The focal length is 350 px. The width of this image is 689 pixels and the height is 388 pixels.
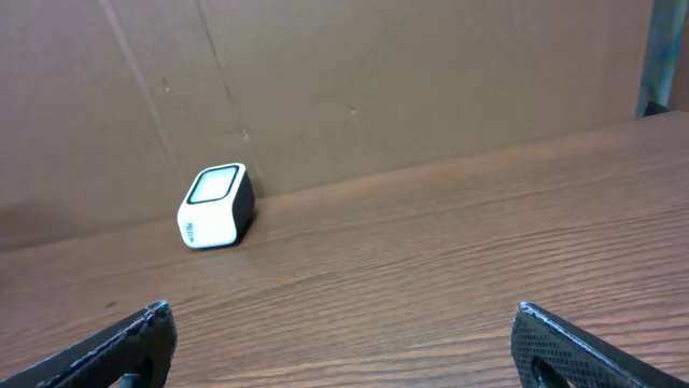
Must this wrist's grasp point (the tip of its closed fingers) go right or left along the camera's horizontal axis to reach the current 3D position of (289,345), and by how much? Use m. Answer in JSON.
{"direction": "left", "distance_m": 0.049}

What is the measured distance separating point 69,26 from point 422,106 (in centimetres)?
57.6

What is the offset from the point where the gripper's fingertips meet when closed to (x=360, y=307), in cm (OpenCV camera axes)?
(1.9, 8.0, 25.3)

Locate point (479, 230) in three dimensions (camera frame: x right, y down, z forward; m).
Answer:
(0.165, 0.045, 0.415)

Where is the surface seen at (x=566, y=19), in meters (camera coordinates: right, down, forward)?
(0.343, -0.262, 0.525)

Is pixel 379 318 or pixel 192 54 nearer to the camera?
pixel 379 318

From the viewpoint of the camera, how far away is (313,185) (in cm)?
65.0

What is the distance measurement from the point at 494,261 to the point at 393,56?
13.90 inches

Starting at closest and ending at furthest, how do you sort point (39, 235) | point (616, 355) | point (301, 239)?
point (616, 355), point (301, 239), point (39, 235)

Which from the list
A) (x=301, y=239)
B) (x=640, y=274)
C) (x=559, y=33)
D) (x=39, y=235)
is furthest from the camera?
(x=39, y=235)

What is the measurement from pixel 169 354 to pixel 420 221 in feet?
1.30

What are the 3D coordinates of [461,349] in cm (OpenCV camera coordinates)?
(9.7, 12.7, 28.1)

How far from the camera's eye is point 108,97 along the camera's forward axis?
0.59 m

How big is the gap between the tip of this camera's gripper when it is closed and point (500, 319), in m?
0.26

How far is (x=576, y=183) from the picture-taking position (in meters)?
0.46

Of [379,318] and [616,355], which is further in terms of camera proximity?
[379,318]

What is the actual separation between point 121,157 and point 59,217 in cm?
20.1

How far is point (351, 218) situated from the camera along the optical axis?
0.51 metres

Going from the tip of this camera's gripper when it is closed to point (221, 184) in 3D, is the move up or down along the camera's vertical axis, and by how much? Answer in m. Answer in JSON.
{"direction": "up", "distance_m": 0.047}

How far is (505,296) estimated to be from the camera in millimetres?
317

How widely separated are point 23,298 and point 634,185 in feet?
2.83

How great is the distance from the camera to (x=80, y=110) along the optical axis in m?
0.60

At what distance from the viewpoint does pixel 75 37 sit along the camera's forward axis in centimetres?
54.9

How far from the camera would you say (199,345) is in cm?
35.2

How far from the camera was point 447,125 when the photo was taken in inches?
23.55

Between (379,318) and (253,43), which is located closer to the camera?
(379,318)

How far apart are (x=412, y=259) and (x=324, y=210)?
195 mm
